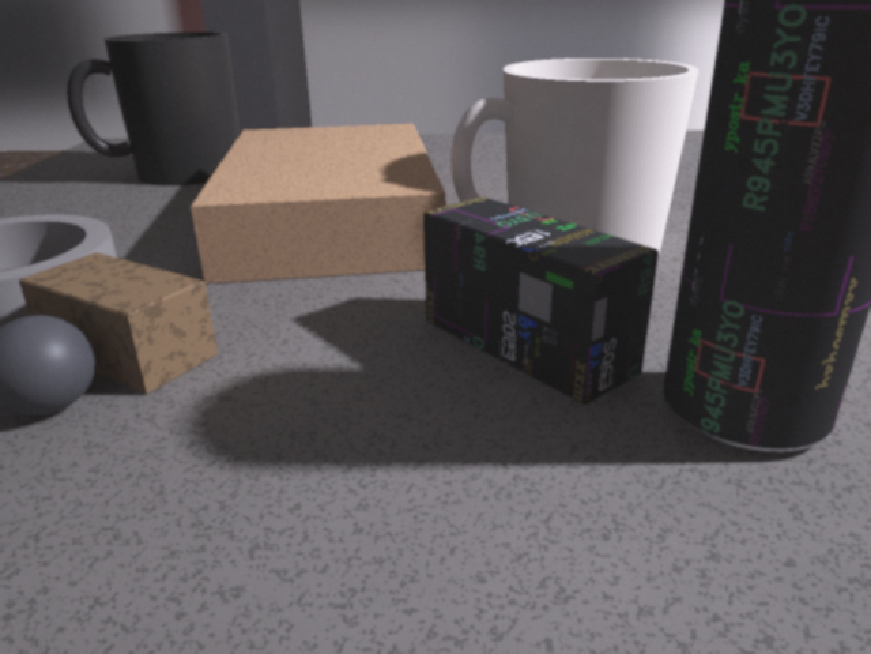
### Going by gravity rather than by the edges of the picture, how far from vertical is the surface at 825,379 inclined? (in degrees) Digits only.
0

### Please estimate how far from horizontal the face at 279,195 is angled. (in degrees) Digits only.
2

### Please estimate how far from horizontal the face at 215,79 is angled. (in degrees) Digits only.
89

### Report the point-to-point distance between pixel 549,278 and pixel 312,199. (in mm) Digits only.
143

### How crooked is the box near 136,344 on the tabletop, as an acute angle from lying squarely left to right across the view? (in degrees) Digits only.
31

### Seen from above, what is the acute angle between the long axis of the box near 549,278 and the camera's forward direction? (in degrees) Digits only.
39

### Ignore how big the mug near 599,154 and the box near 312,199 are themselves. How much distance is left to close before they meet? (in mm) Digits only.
6

